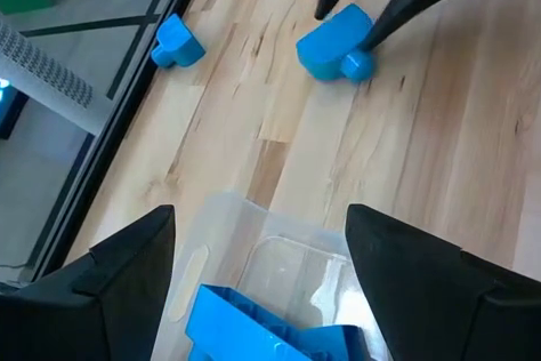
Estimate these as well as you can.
Please estimate the fingertips' distance from the blue block at pixel (250, 327).
1. 144 mm 2. 221 mm 3. 337 mm 4. 514 mm
1. 144 mm
